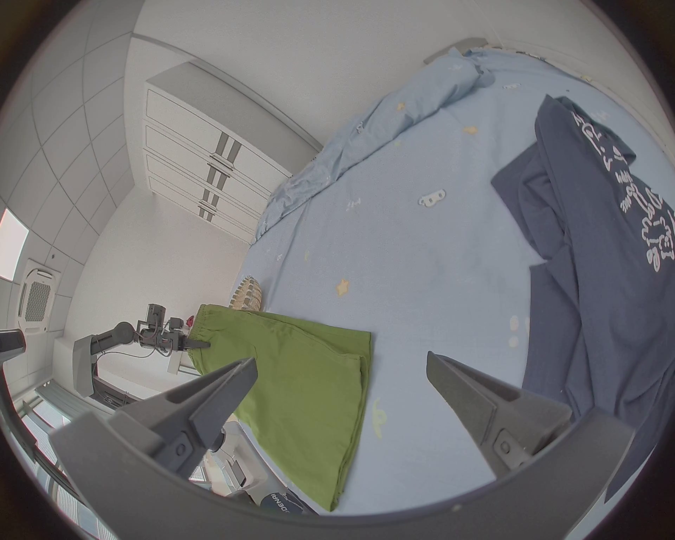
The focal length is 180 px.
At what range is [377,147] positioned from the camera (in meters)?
0.522

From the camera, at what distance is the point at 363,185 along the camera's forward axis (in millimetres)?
487

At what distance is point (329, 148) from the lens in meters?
0.744

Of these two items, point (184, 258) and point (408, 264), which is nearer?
point (408, 264)

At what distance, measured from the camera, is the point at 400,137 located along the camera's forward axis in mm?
458

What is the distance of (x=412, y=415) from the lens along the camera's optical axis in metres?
0.171

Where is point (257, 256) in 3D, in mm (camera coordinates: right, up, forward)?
(-478, 90, 1052)

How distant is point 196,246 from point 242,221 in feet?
3.271

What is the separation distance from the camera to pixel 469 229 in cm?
21.8

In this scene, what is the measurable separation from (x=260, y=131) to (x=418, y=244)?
158.7 centimetres

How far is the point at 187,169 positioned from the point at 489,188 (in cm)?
222.7

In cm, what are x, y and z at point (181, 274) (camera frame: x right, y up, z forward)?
(-241.7, -4.7, 231.1)

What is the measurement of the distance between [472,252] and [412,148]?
34.9 centimetres

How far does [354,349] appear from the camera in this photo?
269 millimetres

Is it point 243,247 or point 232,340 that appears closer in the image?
point 232,340

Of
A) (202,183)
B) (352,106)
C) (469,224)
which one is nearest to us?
(469,224)

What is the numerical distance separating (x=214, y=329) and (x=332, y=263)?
1.236ft

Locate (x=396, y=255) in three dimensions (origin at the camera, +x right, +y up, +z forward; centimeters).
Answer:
(10.1, 2.6, 29.9)

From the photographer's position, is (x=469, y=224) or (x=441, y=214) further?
(x=441, y=214)

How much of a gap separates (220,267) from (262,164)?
78.35 inches

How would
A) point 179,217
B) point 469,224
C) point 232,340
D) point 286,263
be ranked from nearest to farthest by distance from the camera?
1. point 469,224
2. point 232,340
3. point 286,263
4. point 179,217

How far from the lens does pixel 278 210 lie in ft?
3.233

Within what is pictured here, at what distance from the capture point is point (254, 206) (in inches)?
69.25
